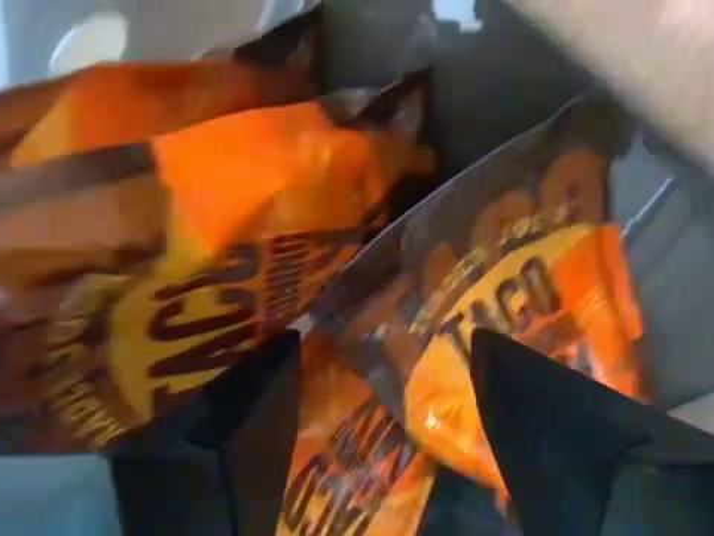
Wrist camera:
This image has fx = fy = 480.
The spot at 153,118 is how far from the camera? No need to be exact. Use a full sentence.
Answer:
Measured from the camera, the spot at 153,118 is 7 cm away.
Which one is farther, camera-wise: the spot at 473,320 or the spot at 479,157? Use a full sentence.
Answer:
Measured from the camera, the farther of the spot at 473,320 and the spot at 479,157 is the spot at 479,157.
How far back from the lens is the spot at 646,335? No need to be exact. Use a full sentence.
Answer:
By my estimate, the spot at 646,335 is 16 cm from the camera.
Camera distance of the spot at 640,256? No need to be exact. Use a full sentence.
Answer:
The distance between the lens and the spot at 640,256 is 14 cm.
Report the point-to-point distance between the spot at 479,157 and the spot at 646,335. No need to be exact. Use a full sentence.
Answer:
The direct distance between the spot at 479,157 and the spot at 646,335 works out to 8 cm.
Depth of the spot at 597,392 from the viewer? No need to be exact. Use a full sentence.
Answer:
In this image, the depth of the spot at 597,392 is roughly 7 cm.
